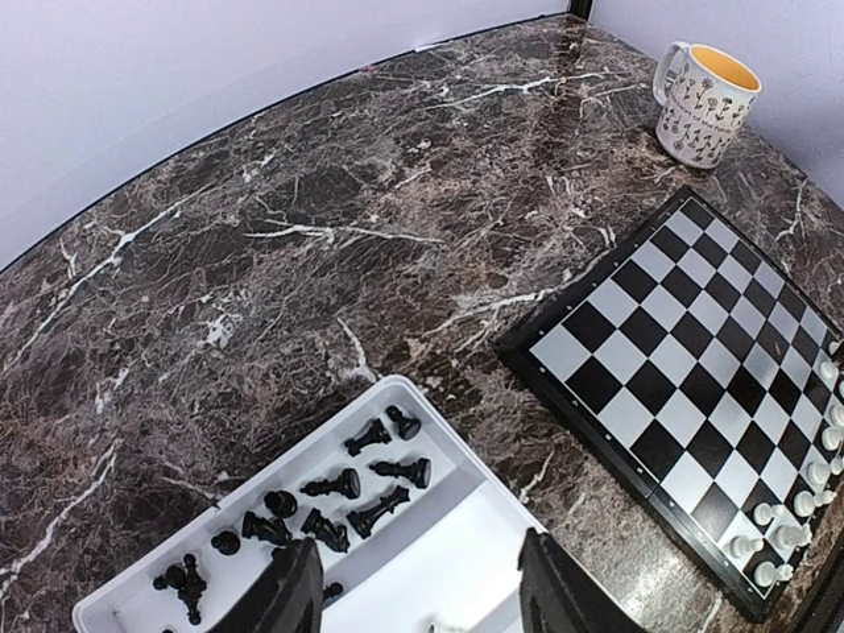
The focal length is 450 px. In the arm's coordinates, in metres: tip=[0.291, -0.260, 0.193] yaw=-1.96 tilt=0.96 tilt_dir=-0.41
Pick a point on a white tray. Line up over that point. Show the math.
White tray: pixel (435, 566)
Going straight down, the gripper lands at: (413, 561)
Offset right in the image ≈ 0.012 m
Offset up in the image ≈ -0.004 m
Image right, in the arm's axes = (cos(yaw), sin(yaw)) = (cos(-1.96), sin(-1.96)) = (-0.379, -0.925)
Image up, in the arm's axes = (-sin(yaw), cos(yaw)) = (0.925, -0.379)
Move = offset right · image right + offset up · image up = 0.012 · (-0.379, -0.925) + (-0.004) · (0.925, -0.379) = (-0.008, -0.010) m
Goal = tip + move = (0.291, -0.260) + (-0.008, -0.010) = (0.283, -0.270) m
Distance to move = √((-0.008)² + (-0.010)²) = 0.013 m
Lined up already (within 0.02 m)? 0.013 < 0.02, so yes
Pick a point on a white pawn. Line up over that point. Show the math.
White pawn: pixel (743, 546)
Going straight down, the gripper lands at: (413, 561)
Offset right in the image ≈ 0.219 m
Offset up in the image ≈ -0.022 m, after correcting for the viewing angle (in raw pixels, the point is above the landing spot)
Image right, in the arm's axes = (cos(yaw), sin(yaw)) = (cos(-1.96), sin(-1.96)) = (-0.379, -0.925)
Image up, in the arm's axes = (-sin(yaw), cos(yaw)) = (0.925, -0.379)
Move = offset right · image right + offset up · image up = 0.219 · (-0.379, -0.925) + (-0.022) · (0.925, -0.379) = (-0.103, -0.194) m
Goal = tip + move = (0.291, -0.260) + (-0.103, -0.194) = (0.188, -0.454) m
Distance to move = √((-0.103)² + (-0.194)²) = 0.220 m
Lined up already (within 0.02 m)? 0.220 ≥ 0.02, so no
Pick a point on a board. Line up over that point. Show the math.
Board: pixel (678, 356)
Going straight down, the gripper lands at: (413, 561)
Offset right in the image ≈ 0.197 m
Offset up in the image ≈ 0.124 m
Image right, in the arm's axes = (cos(yaw), sin(yaw)) = (cos(-1.96), sin(-1.96)) = (-0.379, -0.925)
Image up, in the arm's axes = (-sin(yaw), cos(yaw)) = (0.925, -0.379)
Move = offset right · image right + offset up · image up = 0.197 · (-0.379, -0.925) + 0.124 · (0.925, -0.379) = (0.040, -0.229) m
Goal = tip + move = (0.291, -0.260) + (0.040, -0.229) = (0.331, -0.489) m
Distance to move = √(0.040² + (-0.229)²) = 0.232 m
Lined up already (within 0.02 m)? 0.232 ≥ 0.02, so no
